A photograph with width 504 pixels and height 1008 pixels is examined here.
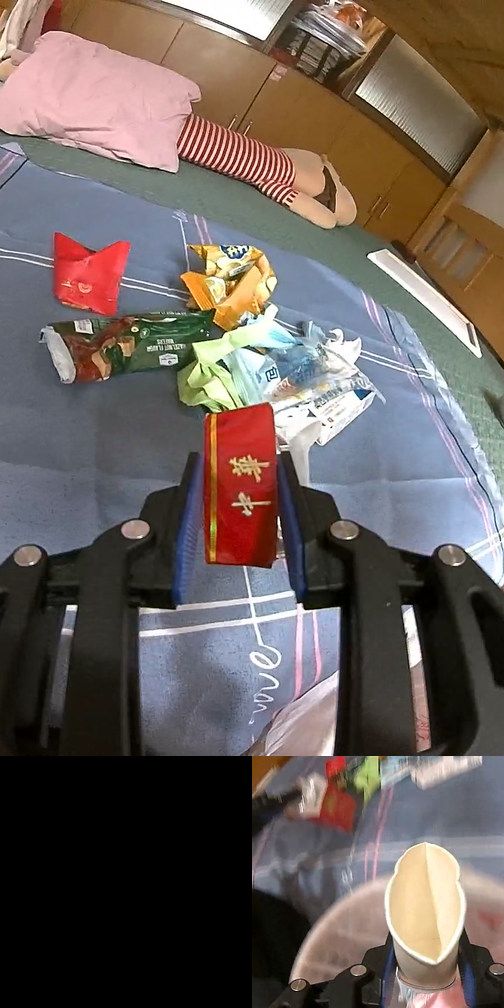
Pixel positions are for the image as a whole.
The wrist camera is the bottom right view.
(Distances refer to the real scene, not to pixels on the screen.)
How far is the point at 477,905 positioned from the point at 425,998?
0.12 m

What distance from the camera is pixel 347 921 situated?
0.766 feet

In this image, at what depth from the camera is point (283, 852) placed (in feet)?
1.27

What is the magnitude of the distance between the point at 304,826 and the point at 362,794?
134mm

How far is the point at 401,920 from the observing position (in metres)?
0.09

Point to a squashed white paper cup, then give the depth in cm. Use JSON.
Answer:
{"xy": [425, 896], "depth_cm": 9.5}

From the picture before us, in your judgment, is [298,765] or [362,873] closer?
[362,873]

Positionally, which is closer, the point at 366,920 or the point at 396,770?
the point at 366,920

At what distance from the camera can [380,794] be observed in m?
0.35

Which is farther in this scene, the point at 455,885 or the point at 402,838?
the point at 402,838

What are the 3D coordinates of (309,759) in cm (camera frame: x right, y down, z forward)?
(-28.0, -43.7, 64.1)

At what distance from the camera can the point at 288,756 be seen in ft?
2.92

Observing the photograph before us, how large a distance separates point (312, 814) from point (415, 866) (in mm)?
205

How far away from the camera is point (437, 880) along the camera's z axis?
9.7cm

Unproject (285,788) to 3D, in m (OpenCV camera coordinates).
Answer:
(-0.315, -0.289, 0.572)

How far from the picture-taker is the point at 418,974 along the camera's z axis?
0.282ft

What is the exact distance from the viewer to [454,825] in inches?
9.95

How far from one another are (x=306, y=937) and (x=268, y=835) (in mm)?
302
